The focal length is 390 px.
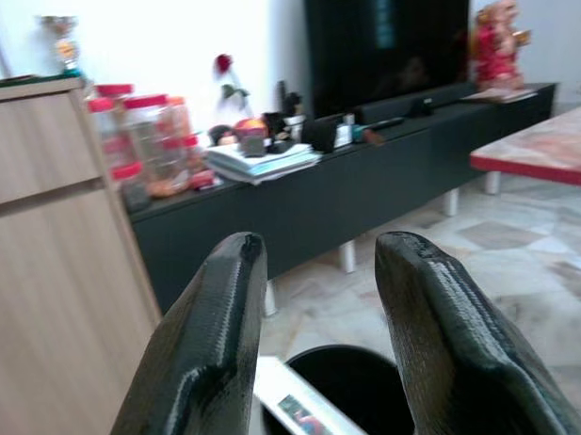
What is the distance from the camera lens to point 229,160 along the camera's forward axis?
1100 mm

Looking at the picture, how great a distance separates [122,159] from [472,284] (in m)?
0.989

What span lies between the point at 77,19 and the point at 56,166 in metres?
0.672

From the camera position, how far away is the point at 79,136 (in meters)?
0.658

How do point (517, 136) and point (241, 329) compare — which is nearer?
point (241, 329)

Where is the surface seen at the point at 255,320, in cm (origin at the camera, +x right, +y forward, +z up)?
(-0.7, 8.0, -2.2)

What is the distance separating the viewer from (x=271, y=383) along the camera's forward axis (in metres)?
0.722

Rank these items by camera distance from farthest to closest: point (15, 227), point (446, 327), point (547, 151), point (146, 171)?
point (146, 171), point (15, 227), point (547, 151), point (446, 327)

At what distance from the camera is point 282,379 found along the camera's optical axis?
2.407ft

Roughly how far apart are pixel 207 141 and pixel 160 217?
0.427 m

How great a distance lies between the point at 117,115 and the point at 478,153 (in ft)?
2.774

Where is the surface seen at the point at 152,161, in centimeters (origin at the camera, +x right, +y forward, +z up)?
(-36.6, 100.9, 14.8)

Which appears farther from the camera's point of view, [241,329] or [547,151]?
[547,151]

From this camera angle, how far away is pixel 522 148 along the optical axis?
53.3cm

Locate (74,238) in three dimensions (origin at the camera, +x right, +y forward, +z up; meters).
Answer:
(-0.397, 0.702, -0.039)

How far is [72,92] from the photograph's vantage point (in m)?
0.636

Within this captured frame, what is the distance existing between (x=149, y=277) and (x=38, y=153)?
0.428 metres

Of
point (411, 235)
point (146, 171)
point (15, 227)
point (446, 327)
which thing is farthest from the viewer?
point (146, 171)

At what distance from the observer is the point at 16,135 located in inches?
23.88

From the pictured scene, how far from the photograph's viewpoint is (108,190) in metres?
0.711

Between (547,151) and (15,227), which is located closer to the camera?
(547,151)

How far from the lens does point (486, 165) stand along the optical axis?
52.7 centimetres

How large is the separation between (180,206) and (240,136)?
30.7 centimetres
